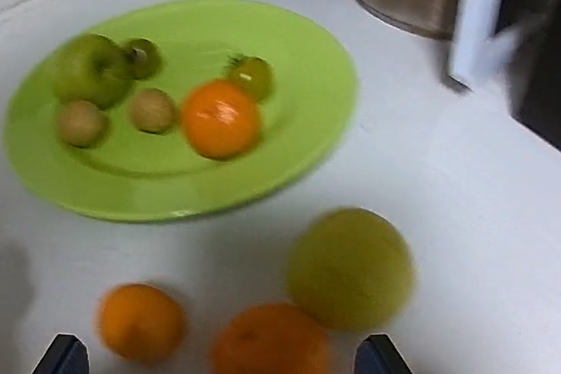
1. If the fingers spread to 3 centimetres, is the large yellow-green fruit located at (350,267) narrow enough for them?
No
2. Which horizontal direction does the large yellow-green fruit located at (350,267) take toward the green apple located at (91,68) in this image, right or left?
Left
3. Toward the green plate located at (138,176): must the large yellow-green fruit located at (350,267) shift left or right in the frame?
Left
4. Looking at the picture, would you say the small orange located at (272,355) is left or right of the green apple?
Right
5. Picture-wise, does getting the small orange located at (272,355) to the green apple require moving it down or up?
Up
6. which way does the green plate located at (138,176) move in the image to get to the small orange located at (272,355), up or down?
Down
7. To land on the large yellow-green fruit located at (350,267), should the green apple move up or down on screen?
Down
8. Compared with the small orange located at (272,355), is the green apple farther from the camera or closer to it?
Farther
